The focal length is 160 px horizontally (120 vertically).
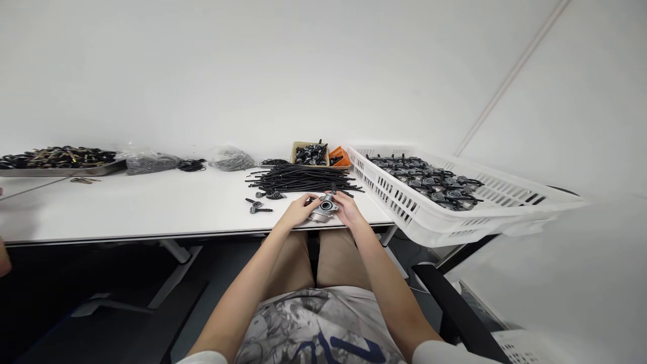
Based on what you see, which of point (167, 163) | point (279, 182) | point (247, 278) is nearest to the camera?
point (247, 278)

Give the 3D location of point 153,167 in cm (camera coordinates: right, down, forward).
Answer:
(-65.2, -6.8, 59.8)

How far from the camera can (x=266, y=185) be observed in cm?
53.5

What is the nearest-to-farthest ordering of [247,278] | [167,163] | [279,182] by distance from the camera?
[247,278]
[279,182]
[167,163]

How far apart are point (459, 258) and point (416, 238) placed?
2.057ft

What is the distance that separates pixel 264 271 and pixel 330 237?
356 mm

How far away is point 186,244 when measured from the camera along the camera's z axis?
896 millimetres

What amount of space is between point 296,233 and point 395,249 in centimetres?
90.1

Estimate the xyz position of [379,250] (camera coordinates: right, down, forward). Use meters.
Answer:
(0.111, 0.194, 0.338)

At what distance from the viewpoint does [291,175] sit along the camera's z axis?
56.0 cm

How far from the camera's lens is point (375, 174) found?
503mm

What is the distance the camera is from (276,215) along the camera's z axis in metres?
0.422

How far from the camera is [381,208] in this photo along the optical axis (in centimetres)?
48.0

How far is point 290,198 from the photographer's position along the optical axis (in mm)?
494

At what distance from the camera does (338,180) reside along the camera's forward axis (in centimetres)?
58.2

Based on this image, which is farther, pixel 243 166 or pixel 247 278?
pixel 243 166

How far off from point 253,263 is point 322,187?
33.4 cm

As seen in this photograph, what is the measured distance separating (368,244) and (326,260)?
283mm

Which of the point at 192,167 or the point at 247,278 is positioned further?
the point at 192,167

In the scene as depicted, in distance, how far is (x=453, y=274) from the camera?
0.873 meters

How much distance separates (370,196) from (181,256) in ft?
3.555

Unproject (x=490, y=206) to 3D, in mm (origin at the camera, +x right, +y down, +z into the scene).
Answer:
(563, 117, 549)
